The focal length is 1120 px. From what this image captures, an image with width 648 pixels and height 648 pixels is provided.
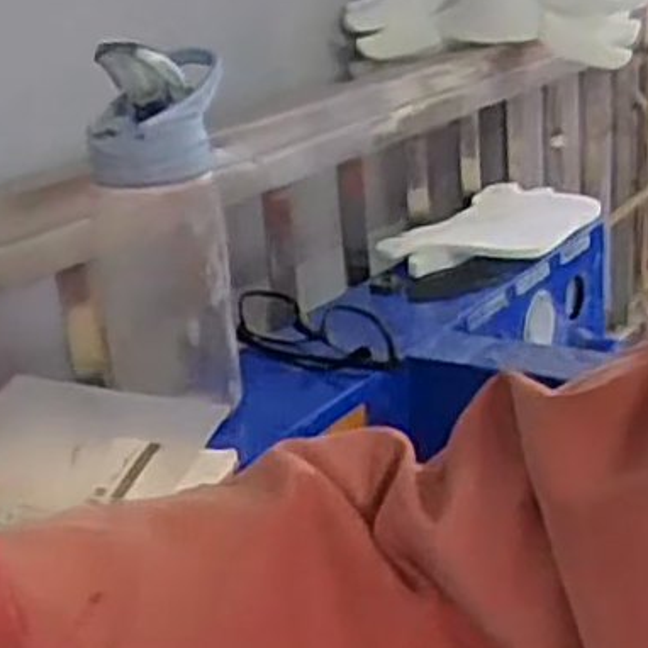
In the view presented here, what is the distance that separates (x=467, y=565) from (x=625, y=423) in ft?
0.228

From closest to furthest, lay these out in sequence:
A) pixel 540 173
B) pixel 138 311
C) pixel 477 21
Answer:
pixel 138 311, pixel 477 21, pixel 540 173

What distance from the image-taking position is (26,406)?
1.924 feet

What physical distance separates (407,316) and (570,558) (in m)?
0.501

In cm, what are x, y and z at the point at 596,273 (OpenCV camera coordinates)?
(24.3, -4.4, 100.1)

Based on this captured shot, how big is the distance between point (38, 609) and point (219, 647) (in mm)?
60

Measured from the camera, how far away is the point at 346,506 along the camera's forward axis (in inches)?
15.37

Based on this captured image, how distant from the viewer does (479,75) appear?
1.009 metres

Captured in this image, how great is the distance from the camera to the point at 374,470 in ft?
1.350

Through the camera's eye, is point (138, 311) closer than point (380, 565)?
No

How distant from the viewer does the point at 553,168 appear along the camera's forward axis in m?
1.259

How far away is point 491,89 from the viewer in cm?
103.0

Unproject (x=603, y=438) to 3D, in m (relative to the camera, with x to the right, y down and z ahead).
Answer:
(0.084, 0.034, 0.335)

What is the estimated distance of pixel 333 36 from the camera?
1.107 meters

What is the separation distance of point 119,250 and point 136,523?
303 mm

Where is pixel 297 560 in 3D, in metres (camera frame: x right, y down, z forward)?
(-0.009, 0.080, 0.378)

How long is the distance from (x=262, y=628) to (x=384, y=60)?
0.825 meters

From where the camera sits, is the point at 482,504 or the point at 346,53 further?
the point at 346,53

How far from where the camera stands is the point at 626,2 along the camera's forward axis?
1.061 m

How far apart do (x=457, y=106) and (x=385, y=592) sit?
0.683m

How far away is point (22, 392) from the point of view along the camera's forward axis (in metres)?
0.594

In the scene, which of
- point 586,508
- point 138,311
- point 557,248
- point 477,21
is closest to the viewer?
point 586,508

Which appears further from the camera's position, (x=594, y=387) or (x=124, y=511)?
(x=124, y=511)
